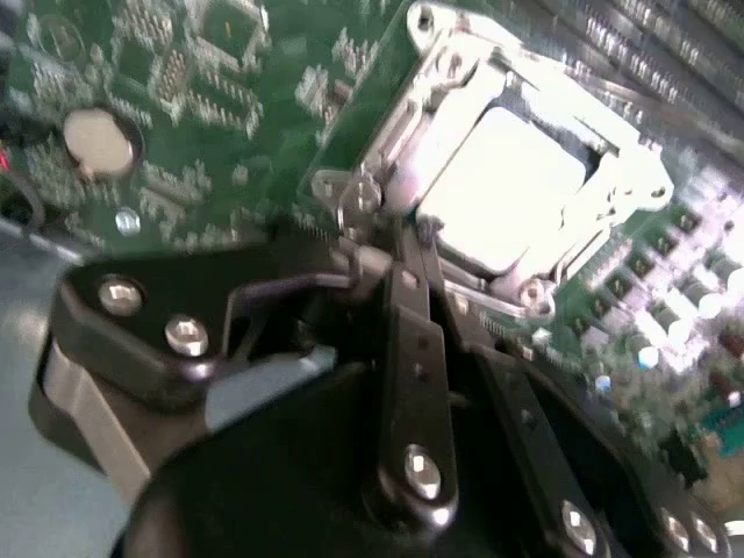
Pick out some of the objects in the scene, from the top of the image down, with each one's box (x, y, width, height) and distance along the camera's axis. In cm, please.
- green motherboard: [6, 0, 738, 512]; 13.8 cm
- metal CPU socket bracket: [312, 2, 361, 320]; 14.0 cm
- silver coin cell battery: [63, 107, 79, 72]; 13.8 cm

